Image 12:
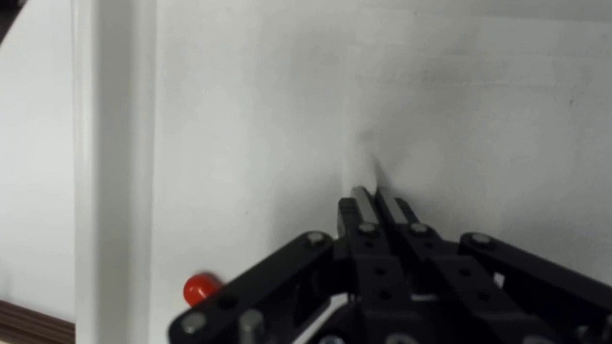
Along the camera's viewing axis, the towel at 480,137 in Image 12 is 17 centimetres out.
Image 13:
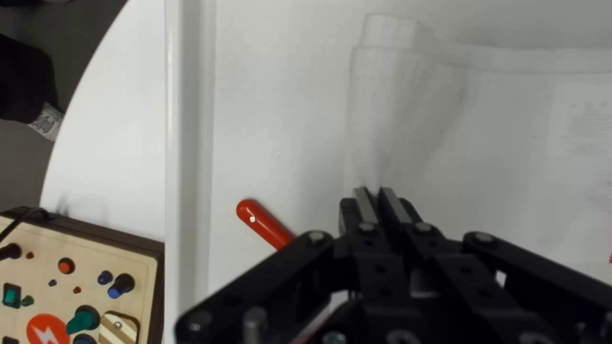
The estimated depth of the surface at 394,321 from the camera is 8 centimetres.
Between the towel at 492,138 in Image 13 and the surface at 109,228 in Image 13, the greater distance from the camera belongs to the surface at 109,228 in Image 13.
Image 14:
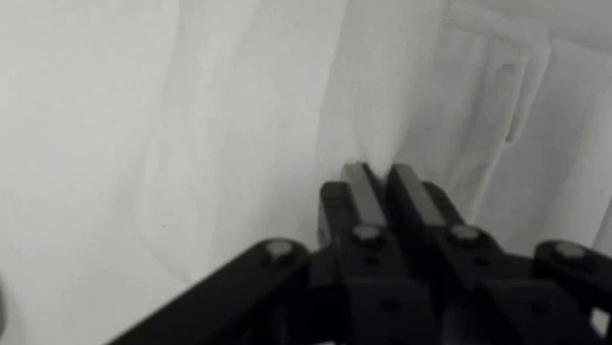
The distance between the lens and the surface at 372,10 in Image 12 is 17 centimetres.
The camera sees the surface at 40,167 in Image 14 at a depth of 30 centimetres.
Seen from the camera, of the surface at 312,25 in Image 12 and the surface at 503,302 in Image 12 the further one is the surface at 312,25 in Image 12.
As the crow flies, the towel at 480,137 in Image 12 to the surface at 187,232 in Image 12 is 16 centimetres.
